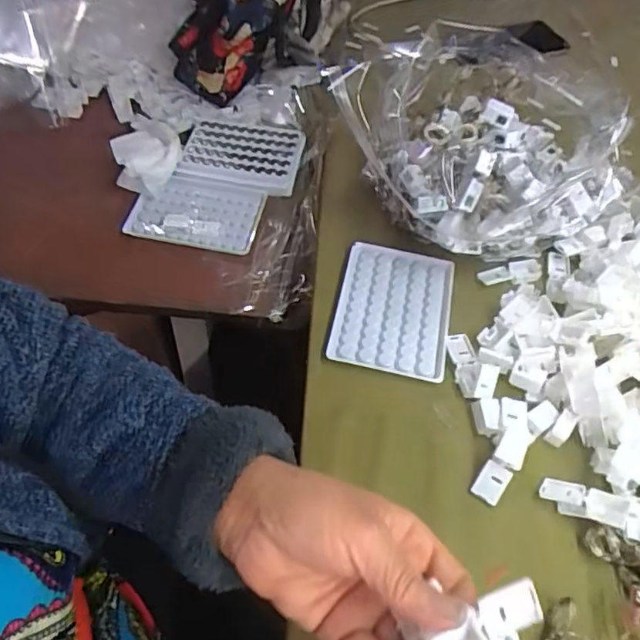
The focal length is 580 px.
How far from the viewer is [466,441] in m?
0.428

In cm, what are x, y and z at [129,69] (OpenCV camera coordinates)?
(-23.6, -31.2, 71.5)

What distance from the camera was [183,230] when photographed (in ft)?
1.901

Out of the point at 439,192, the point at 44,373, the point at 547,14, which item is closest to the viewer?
the point at 44,373

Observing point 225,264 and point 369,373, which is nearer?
point 369,373

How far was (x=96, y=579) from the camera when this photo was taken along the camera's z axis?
45.2 centimetres

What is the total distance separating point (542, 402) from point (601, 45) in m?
0.566

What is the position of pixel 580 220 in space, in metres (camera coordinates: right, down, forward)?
(0.232, -0.088, 0.513)

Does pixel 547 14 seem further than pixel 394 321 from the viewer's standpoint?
Yes

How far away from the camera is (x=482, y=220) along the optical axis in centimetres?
47.7

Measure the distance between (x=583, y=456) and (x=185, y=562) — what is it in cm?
29.5

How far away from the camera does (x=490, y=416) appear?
43.1 centimetres

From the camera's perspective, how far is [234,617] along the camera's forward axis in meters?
0.608

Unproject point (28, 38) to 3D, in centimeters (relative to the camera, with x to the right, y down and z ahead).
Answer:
(-34.2, -33.1, 67.7)

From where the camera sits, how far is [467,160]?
473mm

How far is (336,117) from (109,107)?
28.0 cm

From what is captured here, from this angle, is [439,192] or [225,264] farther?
[225,264]

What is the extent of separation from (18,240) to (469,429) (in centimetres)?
49.2

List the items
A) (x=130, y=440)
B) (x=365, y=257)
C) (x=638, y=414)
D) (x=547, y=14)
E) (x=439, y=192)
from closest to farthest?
(x=130, y=440) → (x=638, y=414) → (x=439, y=192) → (x=365, y=257) → (x=547, y=14)

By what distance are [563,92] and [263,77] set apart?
368mm

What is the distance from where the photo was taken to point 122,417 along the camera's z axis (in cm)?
33.4

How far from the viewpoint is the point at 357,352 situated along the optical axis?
0.464 meters

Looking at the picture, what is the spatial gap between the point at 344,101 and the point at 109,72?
40.3 centimetres
